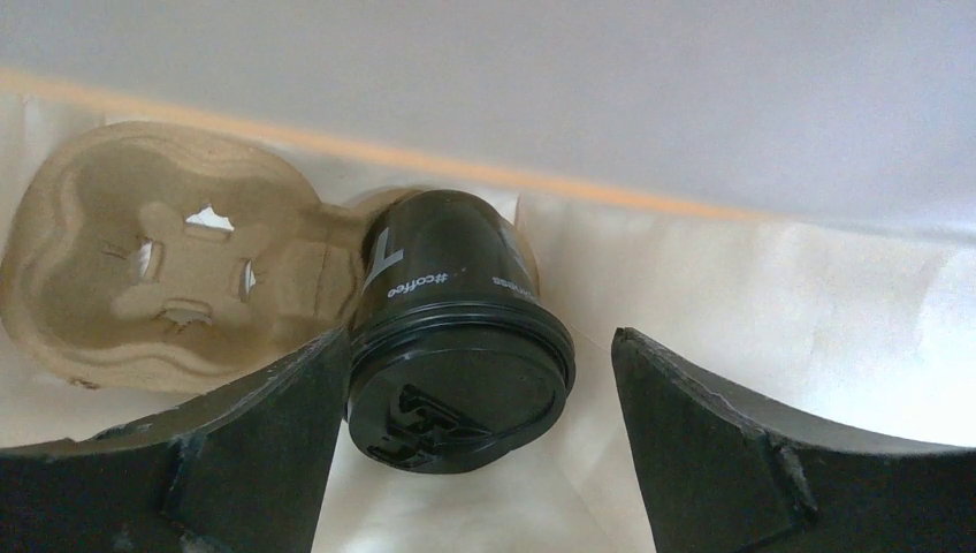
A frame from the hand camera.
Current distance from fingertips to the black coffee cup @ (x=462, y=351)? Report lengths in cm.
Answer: It measures 0.8 centimeters.
